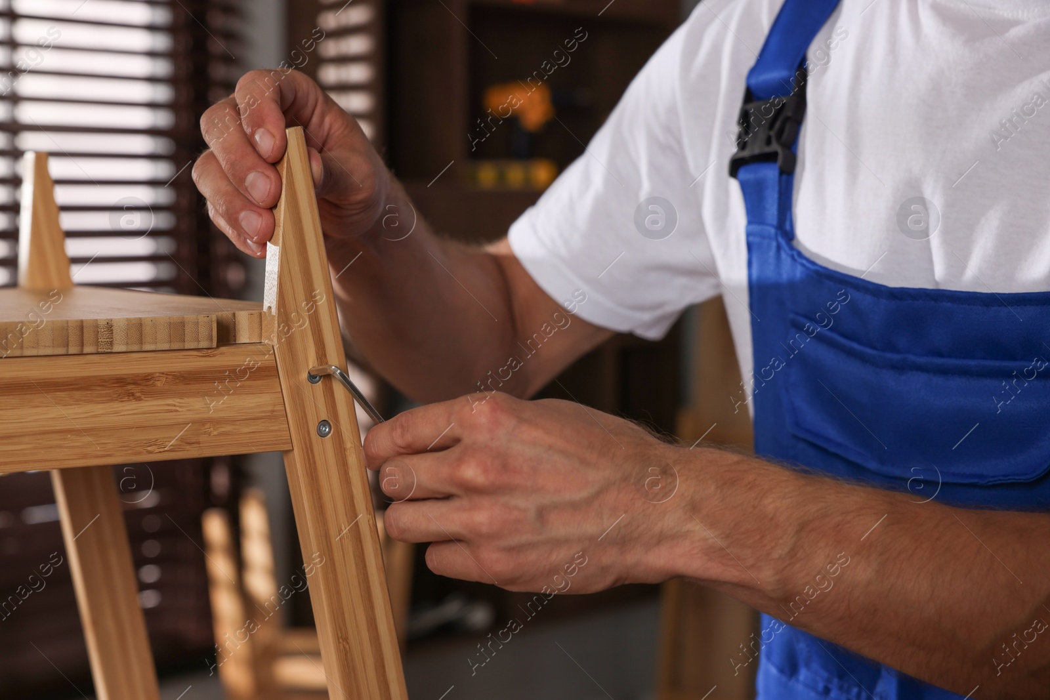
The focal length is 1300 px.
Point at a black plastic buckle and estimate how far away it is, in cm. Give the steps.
Pixel: (769, 129)
Endpoints: (735, 176), (804, 73)
Size in pixels = √((804 − 735)² + (176 − 73)²) = 124 px
Actual size ≈ 8.0 cm
Depth = focal length × actual size / size in pixels = 1300 × 8.0 / 124 = 83.9 cm
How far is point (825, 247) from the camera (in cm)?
83.8
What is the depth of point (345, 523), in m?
0.624
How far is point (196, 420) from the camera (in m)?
0.605
